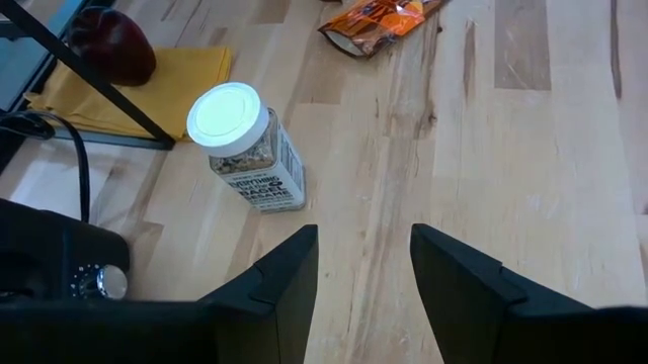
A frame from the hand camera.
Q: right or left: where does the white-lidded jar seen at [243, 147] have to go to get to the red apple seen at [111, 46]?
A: left
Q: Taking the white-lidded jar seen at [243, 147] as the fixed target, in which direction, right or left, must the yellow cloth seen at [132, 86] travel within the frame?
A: right
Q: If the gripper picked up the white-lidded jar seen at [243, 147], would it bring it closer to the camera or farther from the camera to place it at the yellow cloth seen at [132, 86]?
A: farther
